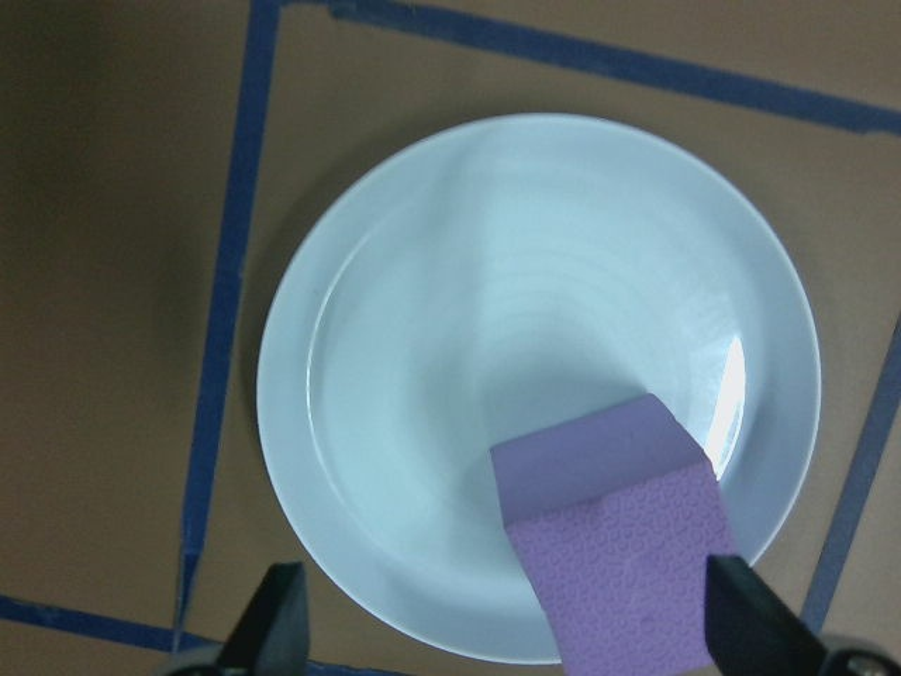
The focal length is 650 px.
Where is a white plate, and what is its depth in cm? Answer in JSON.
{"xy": [408, 351], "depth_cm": 23.2}
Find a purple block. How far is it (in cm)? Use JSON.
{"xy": [621, 548], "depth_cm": 18.4}
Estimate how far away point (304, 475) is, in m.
0.234
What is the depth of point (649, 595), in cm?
18.6
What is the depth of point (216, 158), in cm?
22.4
